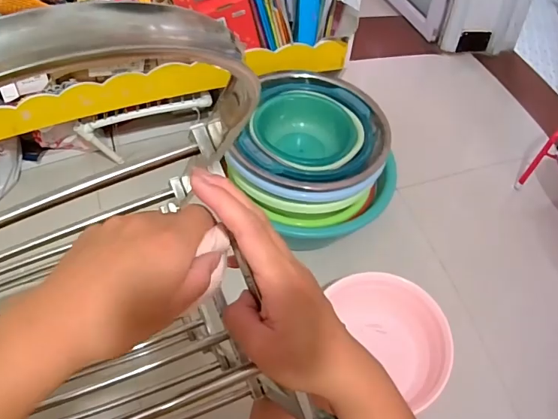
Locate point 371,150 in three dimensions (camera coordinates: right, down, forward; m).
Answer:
(0.208, -0.131, 1.015)

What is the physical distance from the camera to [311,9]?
1.11 metres

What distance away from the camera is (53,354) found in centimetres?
19.9

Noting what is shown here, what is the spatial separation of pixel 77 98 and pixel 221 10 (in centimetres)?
39.4

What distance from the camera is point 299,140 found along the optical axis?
111.2 cm

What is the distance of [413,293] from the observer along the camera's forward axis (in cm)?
98.9

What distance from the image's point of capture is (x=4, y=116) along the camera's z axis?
94.7 cm

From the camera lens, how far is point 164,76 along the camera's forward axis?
110.2 cm

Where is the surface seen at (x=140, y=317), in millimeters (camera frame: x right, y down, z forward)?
(-72, 56, 230)

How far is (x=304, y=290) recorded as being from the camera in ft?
0.89

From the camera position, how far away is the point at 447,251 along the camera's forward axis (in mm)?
1234

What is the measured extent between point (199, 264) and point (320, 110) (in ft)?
2.84

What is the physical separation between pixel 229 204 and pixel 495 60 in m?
2.21

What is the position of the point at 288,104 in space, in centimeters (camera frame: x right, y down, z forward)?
(2.6, -24.9, 108.1)

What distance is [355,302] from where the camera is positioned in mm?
1076
